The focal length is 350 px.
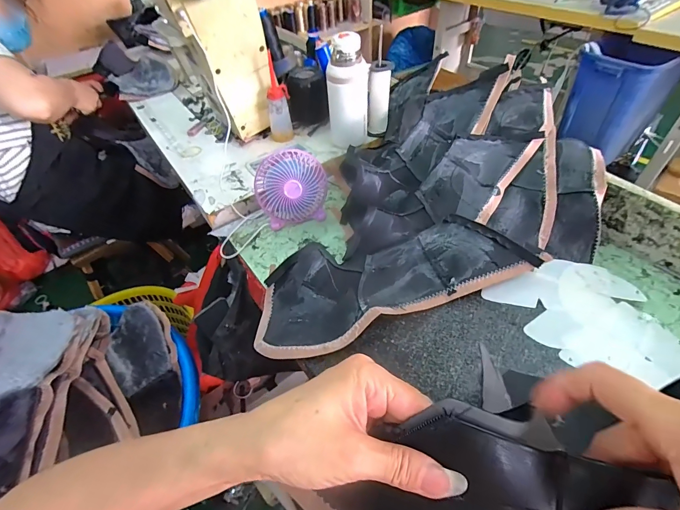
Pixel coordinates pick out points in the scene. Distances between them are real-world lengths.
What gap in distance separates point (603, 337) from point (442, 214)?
27.1cm

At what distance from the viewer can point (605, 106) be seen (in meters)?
1.305

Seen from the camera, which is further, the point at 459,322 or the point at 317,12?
the point at 317,12

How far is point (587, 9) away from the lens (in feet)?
4.686

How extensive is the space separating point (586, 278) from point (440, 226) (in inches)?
8.94

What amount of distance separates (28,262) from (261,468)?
6.052 feet

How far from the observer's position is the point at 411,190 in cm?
61.7

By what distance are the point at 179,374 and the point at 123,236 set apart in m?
0.671

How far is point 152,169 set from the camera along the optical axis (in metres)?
1.078

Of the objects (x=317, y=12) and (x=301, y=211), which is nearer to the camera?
(x=301, y=211)

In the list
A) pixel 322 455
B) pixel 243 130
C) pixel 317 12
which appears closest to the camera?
pixel 322 455

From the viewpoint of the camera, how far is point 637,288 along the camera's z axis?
523 mm

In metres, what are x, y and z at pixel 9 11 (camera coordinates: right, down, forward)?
(-0.859, -0.628, 0.925)

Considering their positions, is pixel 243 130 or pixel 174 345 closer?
pixel 174 345

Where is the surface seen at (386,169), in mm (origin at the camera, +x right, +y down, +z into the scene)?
(81, -148, 623)

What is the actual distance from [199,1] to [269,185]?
324 mm

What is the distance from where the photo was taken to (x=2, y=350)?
49.9 centimetres

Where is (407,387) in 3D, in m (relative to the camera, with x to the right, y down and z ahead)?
(0.039, 0.076, 0.194)

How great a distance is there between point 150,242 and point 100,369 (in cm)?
73.6

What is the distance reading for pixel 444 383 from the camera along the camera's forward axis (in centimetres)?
42.2

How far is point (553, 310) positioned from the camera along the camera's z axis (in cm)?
47.8

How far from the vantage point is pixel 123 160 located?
1038 millimetres

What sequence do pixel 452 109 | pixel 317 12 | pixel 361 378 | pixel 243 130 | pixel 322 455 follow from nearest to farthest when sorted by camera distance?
pixel 322 455 < pixel 361 378 < pixel 452 109 < pixel 243 130 < pixel 317 12
